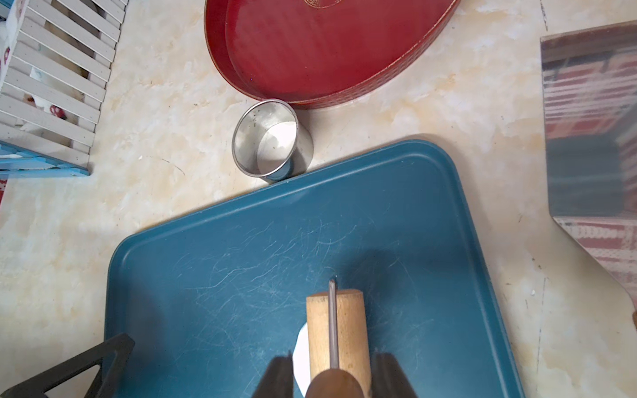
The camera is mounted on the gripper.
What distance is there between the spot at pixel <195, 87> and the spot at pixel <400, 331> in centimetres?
35
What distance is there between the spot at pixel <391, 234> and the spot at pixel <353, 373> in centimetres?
11
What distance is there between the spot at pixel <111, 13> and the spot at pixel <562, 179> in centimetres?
61
